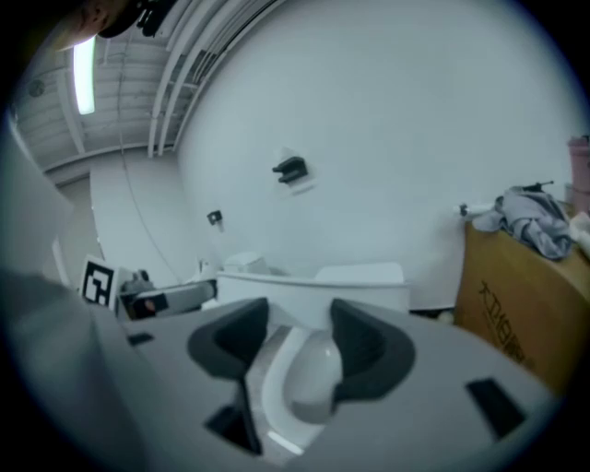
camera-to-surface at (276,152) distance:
73 cm
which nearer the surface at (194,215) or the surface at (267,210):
the surface at (267,210)
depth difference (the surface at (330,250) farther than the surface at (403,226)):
26 cm
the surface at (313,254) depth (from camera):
91 cm
